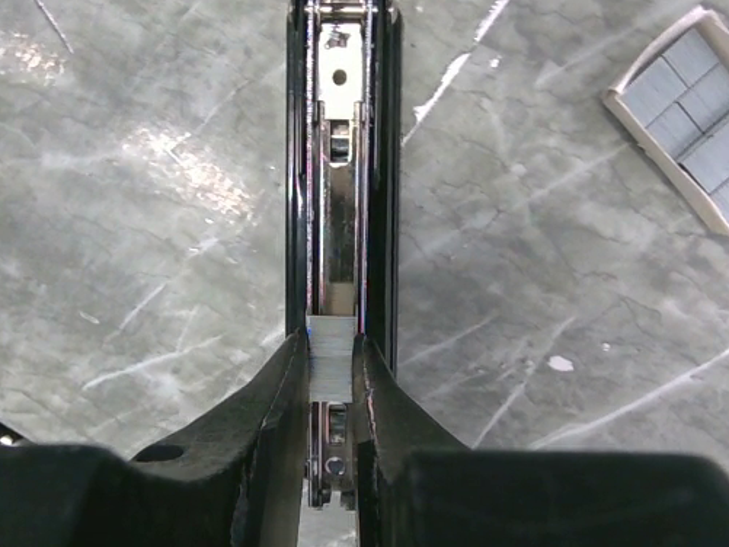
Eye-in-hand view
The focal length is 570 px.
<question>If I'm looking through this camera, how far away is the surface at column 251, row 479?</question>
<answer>around 0.07m</answer>
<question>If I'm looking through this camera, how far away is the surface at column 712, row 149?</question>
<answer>around 0.16m</answer>
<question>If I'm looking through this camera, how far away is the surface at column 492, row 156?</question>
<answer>around 0.17m</answer>
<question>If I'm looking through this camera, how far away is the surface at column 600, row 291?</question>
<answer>around 0.18m</answer>
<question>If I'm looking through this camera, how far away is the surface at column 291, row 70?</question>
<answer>around 0.16m</answer>
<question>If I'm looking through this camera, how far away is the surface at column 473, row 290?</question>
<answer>around 0.18m</answer>
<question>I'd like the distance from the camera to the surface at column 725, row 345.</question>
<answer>around 0.19m</answer>
